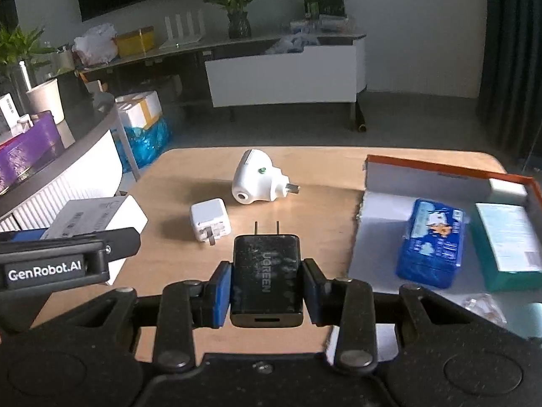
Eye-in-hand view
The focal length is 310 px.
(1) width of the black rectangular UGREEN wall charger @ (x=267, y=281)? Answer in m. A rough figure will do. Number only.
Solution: 0.03
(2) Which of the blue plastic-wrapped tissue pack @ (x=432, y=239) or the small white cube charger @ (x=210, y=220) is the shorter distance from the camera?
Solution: blue plastic-wrapped tissue pack
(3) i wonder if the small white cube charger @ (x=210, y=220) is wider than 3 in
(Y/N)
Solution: N
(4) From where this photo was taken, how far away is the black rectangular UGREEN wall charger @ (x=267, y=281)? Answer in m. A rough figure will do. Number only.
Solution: 0.12
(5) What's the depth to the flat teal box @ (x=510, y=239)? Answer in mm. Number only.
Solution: 222
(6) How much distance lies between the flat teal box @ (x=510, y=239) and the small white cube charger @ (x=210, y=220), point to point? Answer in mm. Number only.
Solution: 299
